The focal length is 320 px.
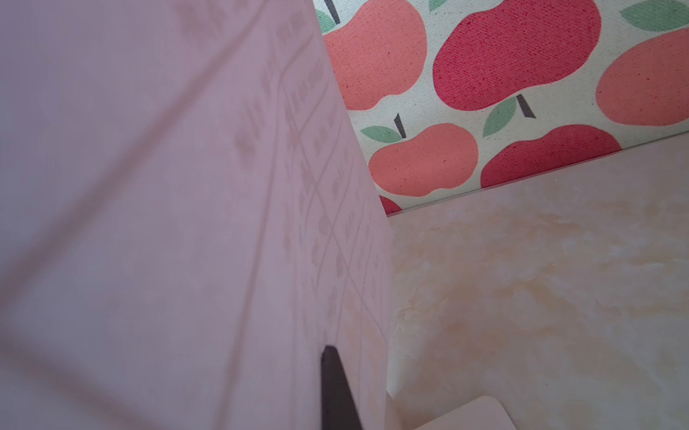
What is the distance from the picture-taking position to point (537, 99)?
0.451 m

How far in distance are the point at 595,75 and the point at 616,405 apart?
1.138 ft

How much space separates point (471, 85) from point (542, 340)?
31.2cm

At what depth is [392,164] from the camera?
58.0cm

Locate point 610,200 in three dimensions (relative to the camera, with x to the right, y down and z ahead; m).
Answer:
(0.336, -0.020, 0.435)

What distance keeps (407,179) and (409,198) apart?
0.046 metres

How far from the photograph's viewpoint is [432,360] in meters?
0.446

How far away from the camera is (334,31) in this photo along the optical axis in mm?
428

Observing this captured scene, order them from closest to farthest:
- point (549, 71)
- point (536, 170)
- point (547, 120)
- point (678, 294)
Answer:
1. point (678, 294)
2. point (549, 71)
3. point (547, 120)
4. point (536, 170)

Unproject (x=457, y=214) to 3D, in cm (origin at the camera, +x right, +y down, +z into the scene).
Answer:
(18.7, -0.3, 55.1)

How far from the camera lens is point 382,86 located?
1.560 feet

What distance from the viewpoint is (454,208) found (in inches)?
22.15

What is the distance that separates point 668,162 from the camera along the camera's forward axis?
0.423 metres

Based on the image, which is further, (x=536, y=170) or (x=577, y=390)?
(x=536, y=170)

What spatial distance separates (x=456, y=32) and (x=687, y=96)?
29.1 centimetres

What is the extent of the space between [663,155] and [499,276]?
0.242 metres

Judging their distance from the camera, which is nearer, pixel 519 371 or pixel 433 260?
pixel 519 371

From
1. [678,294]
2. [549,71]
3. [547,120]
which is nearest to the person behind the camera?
[678,294]

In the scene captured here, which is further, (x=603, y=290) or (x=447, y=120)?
(x=447, y=120)

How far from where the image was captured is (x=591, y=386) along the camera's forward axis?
351 mm

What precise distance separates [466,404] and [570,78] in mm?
400

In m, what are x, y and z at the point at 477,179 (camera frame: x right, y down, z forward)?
(0.229, -0.061, 0.570)

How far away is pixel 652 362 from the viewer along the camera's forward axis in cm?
33.8
